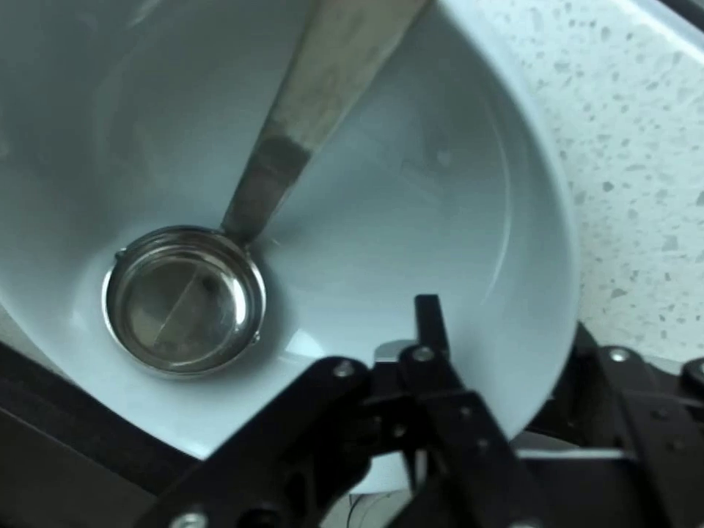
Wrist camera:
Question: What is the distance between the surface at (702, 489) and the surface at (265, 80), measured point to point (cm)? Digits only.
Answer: 15

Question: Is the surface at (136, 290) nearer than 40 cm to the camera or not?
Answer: yep

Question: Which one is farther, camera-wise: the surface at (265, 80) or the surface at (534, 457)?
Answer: surface at (265, 80)

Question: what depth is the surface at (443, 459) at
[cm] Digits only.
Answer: 9

